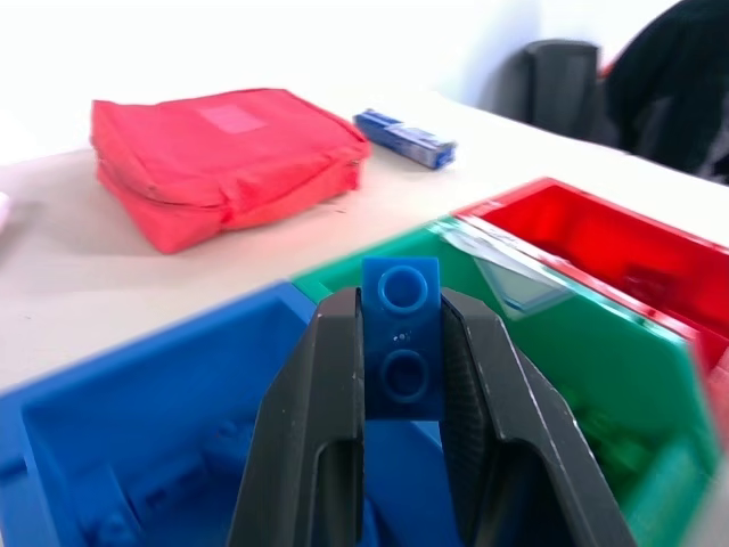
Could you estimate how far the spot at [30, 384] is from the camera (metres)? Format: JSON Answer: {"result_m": 0.151}
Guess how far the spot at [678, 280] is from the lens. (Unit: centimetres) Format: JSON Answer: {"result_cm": 31.0}
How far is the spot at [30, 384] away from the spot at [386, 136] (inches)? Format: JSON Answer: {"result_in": 19.4}
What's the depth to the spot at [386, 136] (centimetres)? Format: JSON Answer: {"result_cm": 57.1}
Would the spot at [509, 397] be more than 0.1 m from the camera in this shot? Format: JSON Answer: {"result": false}
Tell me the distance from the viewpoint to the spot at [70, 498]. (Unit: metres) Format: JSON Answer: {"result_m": 0.153}
